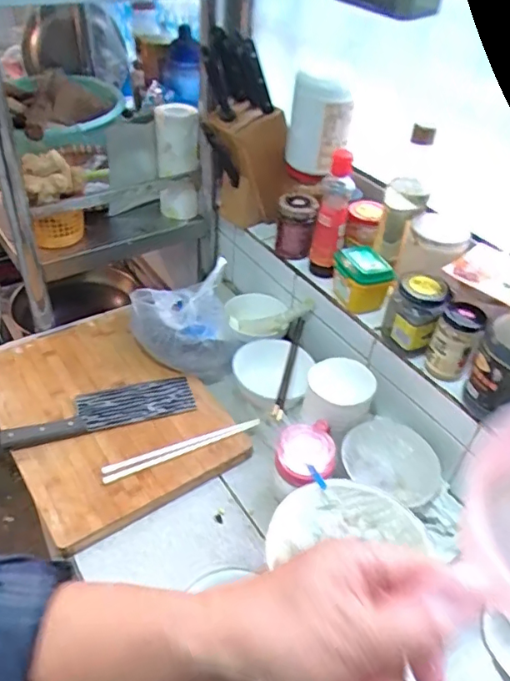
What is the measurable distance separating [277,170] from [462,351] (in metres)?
0.465

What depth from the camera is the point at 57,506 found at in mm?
687

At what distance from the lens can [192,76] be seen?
1054mm

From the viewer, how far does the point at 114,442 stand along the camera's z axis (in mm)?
776

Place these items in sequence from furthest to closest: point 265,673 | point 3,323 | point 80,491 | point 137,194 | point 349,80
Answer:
point 3,323, point 137,194, point 349,80, point 80,491, point 265,673

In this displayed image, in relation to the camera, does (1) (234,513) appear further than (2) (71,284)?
No

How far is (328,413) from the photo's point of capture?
0.784 metres

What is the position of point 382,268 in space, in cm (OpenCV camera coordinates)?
(19.2, -10.9, 80.7)

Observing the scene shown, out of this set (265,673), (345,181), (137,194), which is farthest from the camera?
(137,194)

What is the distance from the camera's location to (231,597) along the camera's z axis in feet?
0.895

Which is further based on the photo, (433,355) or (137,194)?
(137,194)

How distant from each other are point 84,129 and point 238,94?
0.318 m

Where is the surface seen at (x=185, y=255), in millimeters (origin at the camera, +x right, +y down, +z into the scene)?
(-183, -222, 1404)

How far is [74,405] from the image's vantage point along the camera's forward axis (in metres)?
0.812

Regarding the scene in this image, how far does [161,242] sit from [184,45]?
15.58 inches

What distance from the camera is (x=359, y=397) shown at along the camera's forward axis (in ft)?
2.516

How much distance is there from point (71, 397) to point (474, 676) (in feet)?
2.126

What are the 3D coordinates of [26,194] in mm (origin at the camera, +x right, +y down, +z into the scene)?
(-357, -228, 834)

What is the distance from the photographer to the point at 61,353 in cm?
90.2

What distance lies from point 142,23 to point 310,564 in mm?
1164

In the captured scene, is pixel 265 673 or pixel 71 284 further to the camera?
pixel 71 284

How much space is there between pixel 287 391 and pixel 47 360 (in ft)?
1.324

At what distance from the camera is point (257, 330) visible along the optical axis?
94.4cm
